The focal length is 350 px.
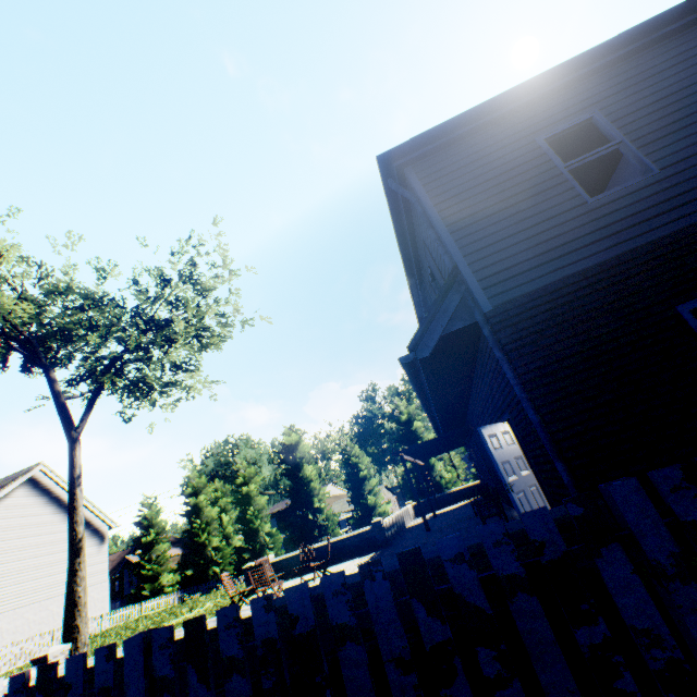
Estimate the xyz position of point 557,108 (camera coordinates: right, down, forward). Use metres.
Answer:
(3.58, -4.13, 5.99)

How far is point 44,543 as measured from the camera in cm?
2123

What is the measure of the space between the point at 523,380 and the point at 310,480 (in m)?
29.8

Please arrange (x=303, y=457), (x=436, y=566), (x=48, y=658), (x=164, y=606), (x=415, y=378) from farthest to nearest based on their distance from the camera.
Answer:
1. (x=303, y=457)
2. (x=164, y=606)
3. (x=48, y=658)
4. (x=415, y=378)
5. (x=436, y=566)

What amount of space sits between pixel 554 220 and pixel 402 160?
9.24 ft

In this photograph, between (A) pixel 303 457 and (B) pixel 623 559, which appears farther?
(A) pixel 303 457

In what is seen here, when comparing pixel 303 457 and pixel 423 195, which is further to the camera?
pixel 303 457

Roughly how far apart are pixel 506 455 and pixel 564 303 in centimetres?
324

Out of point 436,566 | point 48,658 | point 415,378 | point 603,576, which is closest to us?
point 603,576

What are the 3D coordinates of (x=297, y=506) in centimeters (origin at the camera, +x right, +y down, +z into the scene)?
(-446, 1396, 3070)

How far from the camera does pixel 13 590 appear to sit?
19.1 meters

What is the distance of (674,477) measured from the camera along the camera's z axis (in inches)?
60.1

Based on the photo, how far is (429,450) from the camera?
18.2 m

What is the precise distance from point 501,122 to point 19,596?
30266 mm

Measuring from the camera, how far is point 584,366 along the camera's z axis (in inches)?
180

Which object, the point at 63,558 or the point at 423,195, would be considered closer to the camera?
the point at 423,195

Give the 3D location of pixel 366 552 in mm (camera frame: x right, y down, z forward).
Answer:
(698, 7928, 13531)

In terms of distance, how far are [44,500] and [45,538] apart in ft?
7.45

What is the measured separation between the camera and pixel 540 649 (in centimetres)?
146

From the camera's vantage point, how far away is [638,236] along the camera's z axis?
193 inches

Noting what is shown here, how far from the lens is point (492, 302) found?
17.0ft

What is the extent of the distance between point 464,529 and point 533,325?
28.0 feet

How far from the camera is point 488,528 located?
165cm
